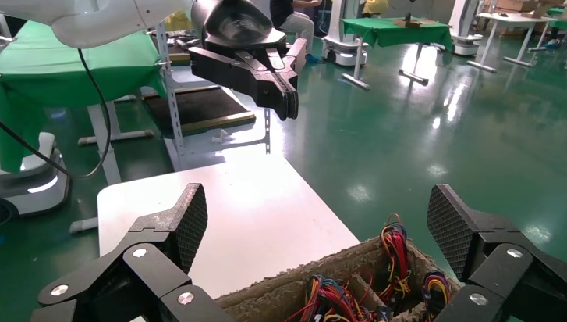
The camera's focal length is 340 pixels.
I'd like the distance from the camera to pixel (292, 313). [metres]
0.42 meters
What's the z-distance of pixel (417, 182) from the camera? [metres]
2.17 meters
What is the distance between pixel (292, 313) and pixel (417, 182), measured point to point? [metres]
1.94 meters
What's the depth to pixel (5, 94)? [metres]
1.23 meters
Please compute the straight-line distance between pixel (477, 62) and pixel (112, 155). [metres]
4.58 meters
